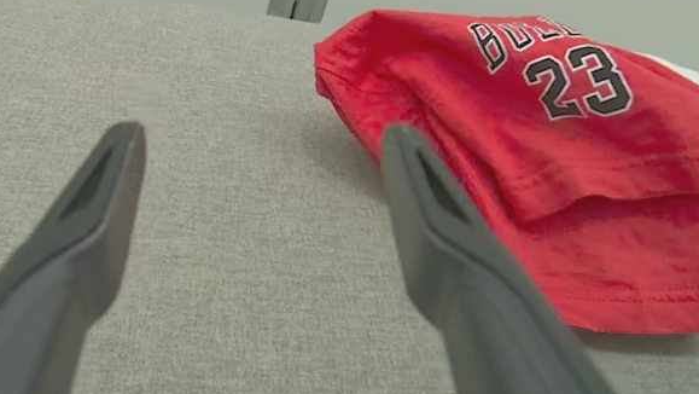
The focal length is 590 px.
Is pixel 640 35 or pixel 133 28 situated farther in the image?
pixel 640 35

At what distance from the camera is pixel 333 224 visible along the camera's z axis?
27.2 cm

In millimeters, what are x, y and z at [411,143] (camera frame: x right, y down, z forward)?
(10, -9, 103)

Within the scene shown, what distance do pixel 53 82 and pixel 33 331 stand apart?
259 millimetres

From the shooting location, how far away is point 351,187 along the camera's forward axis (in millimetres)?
294

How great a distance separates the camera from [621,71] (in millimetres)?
250

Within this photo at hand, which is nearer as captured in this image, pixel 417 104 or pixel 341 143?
pixel 417 104

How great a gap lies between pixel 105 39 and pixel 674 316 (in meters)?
0.32

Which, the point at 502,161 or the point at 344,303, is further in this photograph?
the point at 502,161

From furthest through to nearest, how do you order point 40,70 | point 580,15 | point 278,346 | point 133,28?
point 580,15, point 133,28, point 40,70, point 278,346

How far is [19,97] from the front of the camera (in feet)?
0.88

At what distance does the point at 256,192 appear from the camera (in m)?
0.27

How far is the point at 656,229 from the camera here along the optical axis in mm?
269

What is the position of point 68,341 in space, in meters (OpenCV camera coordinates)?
(-0.035, 0.018, 0.071)

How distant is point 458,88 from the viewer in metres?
0.27

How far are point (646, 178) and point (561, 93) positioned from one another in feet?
0.15

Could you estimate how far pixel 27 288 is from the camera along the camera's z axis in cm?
6.9

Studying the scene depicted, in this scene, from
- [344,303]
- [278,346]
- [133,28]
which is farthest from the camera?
[133,28]

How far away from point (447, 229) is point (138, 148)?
5.0cm

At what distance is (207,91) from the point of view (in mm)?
321

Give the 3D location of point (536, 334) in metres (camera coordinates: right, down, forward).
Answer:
(0.021, 0.015, 0.074)

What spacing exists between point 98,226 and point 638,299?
0.788ft

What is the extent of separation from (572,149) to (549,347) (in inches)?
8.01
